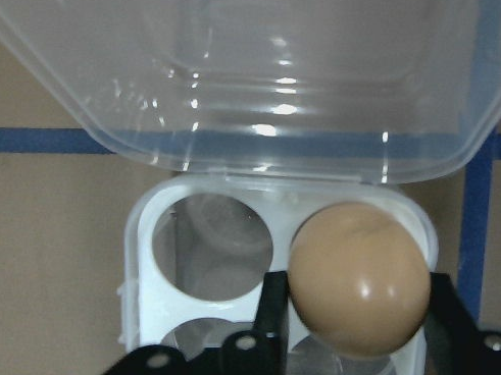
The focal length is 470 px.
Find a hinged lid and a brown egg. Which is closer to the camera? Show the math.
Hinged lid: at (314, 40), depth ≈ 16.8 cm
Brown egg: at (358, 267), depth ≈ 12.0 cm
Comparison: 12.0 < 16.8
Closer: brown egg
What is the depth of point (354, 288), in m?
0.12
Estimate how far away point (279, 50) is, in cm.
17.0
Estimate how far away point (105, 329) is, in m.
0.20
